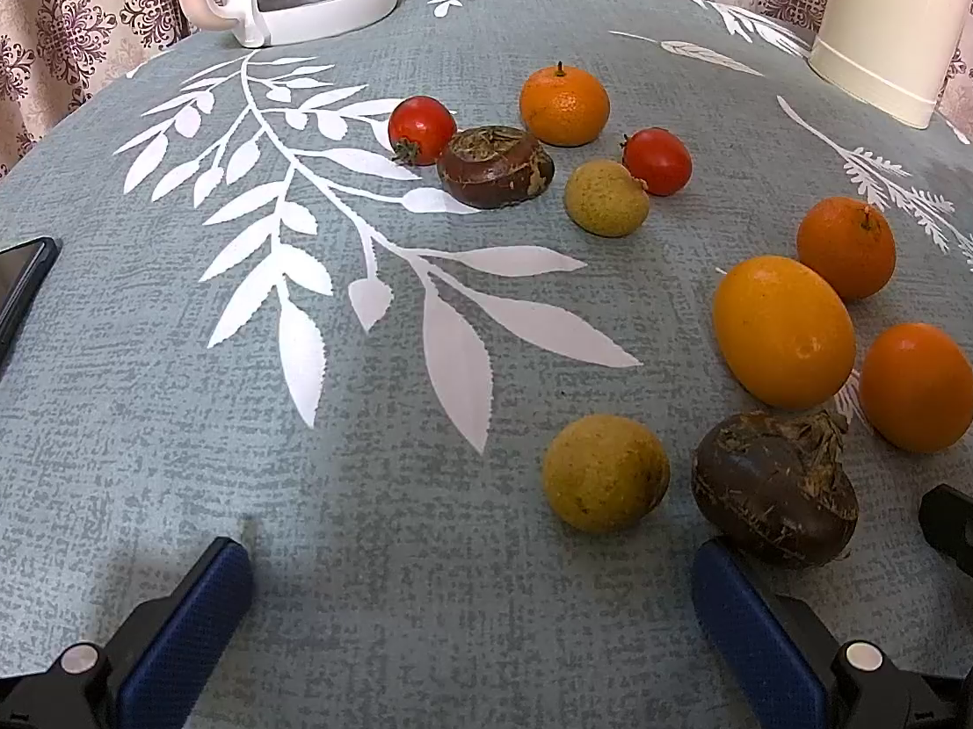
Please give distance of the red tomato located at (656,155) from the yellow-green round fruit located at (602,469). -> 14.0cm
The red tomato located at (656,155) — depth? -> 18.4cm
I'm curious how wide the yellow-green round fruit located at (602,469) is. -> 2.7cm
